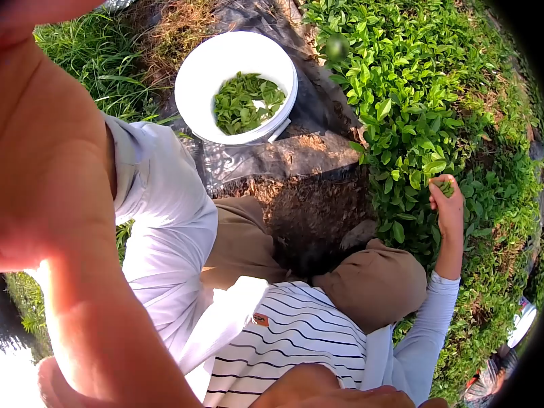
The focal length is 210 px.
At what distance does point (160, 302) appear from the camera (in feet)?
0.56

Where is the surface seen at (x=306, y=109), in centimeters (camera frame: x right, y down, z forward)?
(11.3, -28.9, 59.4)

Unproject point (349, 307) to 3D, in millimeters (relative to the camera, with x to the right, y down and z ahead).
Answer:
(157, 199, 351)

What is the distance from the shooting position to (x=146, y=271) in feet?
0.58

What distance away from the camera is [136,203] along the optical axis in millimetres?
121

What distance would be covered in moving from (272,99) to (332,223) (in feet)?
1.44

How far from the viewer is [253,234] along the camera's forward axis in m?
0.35

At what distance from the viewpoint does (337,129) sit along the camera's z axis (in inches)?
25.08

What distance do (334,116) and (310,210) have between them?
31.9 cm

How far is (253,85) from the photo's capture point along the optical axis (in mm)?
566

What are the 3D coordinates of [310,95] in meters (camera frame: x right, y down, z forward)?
(0.132, -0.338, 0.586)

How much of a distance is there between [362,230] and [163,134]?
23.83 inches

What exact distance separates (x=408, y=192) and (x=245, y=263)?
0.38 m

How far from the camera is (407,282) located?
0.979 ft

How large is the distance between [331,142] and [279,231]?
0.33m

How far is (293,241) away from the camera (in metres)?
0.68

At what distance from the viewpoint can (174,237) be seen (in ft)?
0.72
